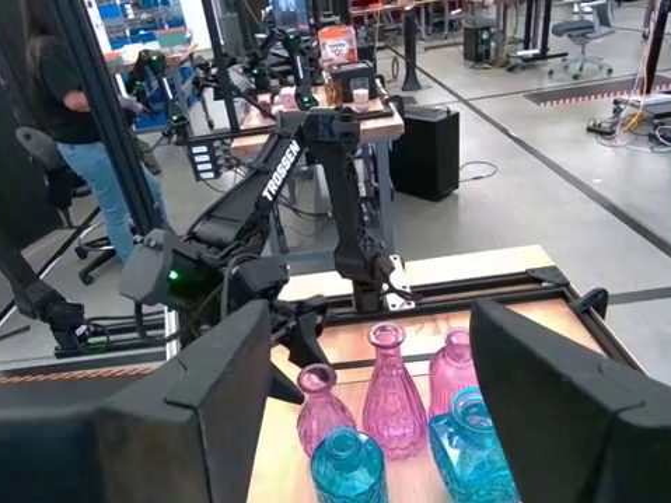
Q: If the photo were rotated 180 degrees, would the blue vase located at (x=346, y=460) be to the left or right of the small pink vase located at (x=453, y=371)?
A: right
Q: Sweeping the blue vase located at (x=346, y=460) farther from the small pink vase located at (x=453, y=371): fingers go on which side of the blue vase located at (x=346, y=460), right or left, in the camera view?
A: right
